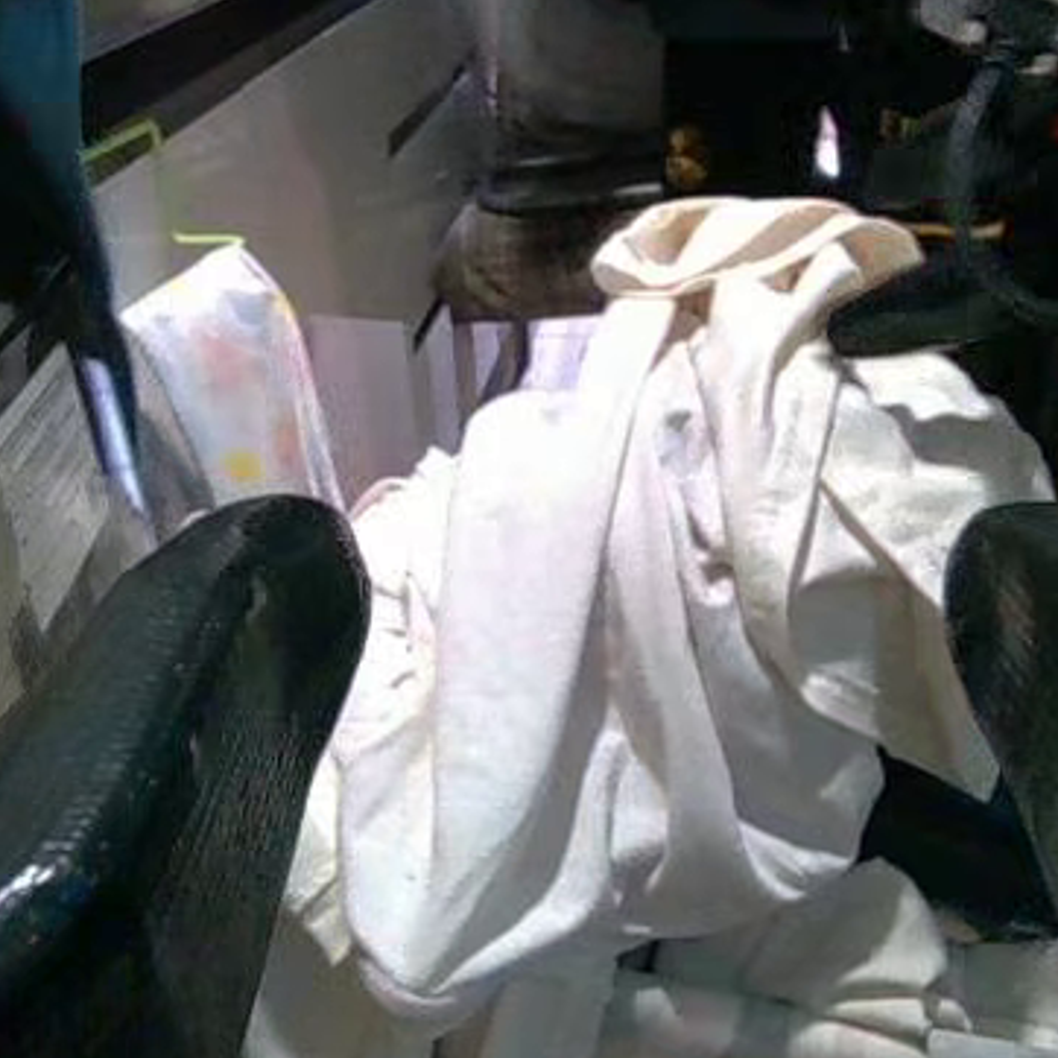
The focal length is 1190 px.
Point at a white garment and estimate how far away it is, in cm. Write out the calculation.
Position in the image: (659, 618)
Endpoints: (300, 917), (966, 379)
Size in the image = √((966 - 300)² + (917 - 379)²) = 856 px
Actual size ≈ 26.2 cm
Distance from the camera = focal length × actual size / size in the image = 1190 × 26.2 / 856 = 36.4 cm
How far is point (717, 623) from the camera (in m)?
0.365
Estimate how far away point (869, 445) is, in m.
0.359
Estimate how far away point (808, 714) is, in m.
0.368
